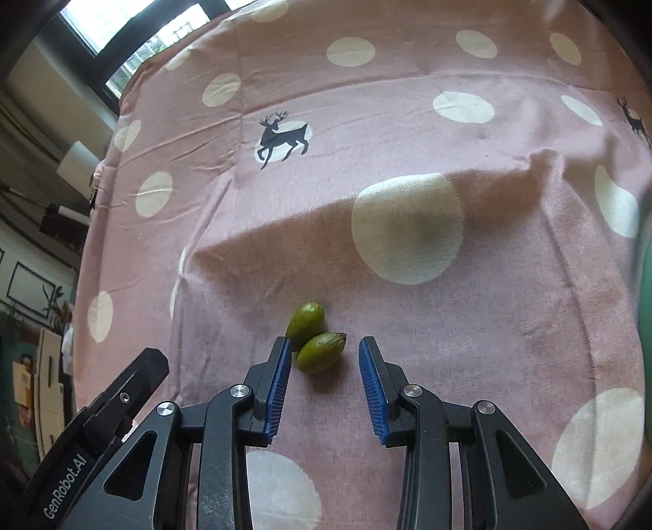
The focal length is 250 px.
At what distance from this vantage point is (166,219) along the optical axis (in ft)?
0.836

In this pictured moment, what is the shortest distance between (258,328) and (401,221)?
0.108 m

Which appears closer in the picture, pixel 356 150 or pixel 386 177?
pixel 386 177

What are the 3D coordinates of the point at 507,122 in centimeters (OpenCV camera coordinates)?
(17.0, -14.6, 15.3)

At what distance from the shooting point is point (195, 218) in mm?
240

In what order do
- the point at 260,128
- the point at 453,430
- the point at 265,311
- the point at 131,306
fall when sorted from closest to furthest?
the point at 453,430 → the point at 265,311 → the point at 131,306 → the point at 260,128

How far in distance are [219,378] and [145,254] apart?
20.2 centimetres

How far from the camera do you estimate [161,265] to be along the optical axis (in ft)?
0.755

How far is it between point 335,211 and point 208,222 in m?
0.125

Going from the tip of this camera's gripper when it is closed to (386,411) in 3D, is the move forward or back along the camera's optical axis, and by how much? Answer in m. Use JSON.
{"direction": "back", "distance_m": 0.057}

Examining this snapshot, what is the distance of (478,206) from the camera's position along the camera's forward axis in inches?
4.67

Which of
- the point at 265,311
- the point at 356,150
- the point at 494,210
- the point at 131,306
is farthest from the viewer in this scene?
the point at 131,306

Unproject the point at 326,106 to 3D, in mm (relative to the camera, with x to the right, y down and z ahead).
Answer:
(2, -192, 233)

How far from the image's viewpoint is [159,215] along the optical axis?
0.848ft

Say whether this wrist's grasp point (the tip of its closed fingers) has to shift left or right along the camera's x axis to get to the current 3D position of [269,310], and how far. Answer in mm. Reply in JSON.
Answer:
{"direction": "left", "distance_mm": 36}

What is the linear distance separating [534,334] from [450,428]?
7.6 cm

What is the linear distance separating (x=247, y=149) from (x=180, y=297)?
0.593 ft

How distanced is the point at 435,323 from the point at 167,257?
25.6 centimetres

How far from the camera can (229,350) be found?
150mm

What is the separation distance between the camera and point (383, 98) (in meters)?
0.215

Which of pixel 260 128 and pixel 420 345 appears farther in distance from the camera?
pixel 260 128

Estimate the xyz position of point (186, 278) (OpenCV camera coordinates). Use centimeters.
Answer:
(-9.9, -0.1, 16.3)

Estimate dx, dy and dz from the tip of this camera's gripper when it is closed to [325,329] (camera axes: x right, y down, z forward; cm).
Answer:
(-0.1, -0.8, 1.3)

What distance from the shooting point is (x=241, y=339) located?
0.154m

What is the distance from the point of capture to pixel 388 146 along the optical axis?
0.598 feet

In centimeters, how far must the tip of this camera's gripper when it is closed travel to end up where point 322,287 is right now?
3.7

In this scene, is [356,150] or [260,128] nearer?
[356,150]
